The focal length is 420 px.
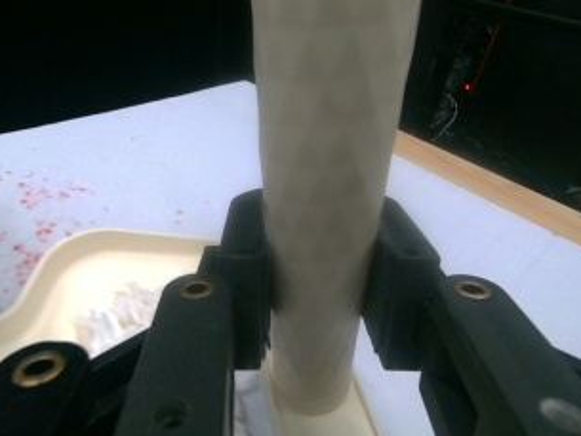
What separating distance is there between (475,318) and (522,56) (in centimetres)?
187.1

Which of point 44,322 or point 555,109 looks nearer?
point 44,322

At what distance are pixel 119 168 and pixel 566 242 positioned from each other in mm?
373

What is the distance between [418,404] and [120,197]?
0.25m

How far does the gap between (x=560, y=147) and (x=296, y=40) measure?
1788mm

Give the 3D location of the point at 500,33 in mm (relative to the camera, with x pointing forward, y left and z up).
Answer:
(1667, -838, 741)

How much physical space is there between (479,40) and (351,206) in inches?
77.36

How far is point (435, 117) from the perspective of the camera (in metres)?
1.77

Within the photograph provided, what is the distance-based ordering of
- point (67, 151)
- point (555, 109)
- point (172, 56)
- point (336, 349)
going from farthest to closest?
point (555, 109), point (172, 56), point (67, 151), point (336, 349)

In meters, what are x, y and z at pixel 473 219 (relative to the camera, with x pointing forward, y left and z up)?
(0.350, -0.152, -0.002)

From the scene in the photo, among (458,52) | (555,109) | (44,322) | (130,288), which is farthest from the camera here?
(458,52)

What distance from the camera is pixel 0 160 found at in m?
0.33

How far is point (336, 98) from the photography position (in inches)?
2.38

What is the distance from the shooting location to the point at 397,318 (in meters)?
0.08

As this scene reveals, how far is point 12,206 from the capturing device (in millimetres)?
289

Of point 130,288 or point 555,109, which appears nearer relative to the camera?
point 130,288

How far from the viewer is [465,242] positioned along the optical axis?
0.32 meters

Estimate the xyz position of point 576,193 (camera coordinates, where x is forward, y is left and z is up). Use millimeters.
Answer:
(1513, -1027, 89)

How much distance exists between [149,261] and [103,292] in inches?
1.30

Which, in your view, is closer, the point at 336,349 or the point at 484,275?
the point at 336,349

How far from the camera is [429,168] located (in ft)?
1.47

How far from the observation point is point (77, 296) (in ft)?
0.77

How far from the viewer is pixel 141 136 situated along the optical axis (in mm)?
396
